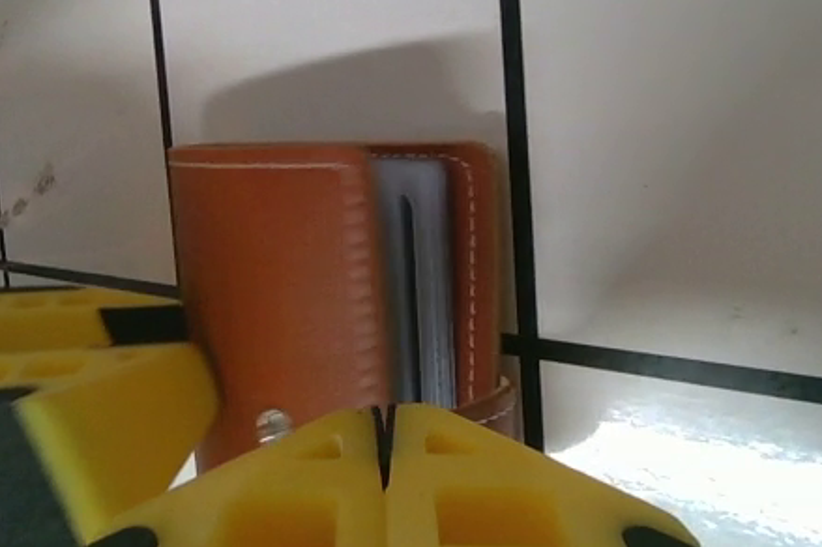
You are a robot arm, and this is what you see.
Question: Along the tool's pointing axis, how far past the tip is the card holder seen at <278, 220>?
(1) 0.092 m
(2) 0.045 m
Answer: 2

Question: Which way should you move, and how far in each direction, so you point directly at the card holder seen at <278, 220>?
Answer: left: 0.018 m; up: 0.007 m

